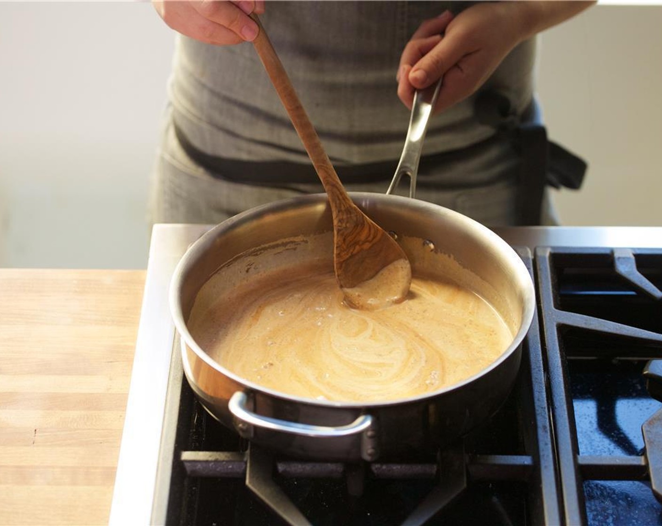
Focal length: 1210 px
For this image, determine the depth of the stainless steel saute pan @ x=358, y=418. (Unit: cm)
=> 82 cm
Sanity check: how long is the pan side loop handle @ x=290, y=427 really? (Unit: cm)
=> 9 cm
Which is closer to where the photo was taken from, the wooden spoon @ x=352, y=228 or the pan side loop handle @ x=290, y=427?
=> The pan side loop handle
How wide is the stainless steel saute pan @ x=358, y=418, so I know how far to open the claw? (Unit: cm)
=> 25 cm
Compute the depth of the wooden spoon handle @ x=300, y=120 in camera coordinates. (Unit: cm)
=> 100 cm
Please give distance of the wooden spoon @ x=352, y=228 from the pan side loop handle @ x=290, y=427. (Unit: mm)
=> 254 mm
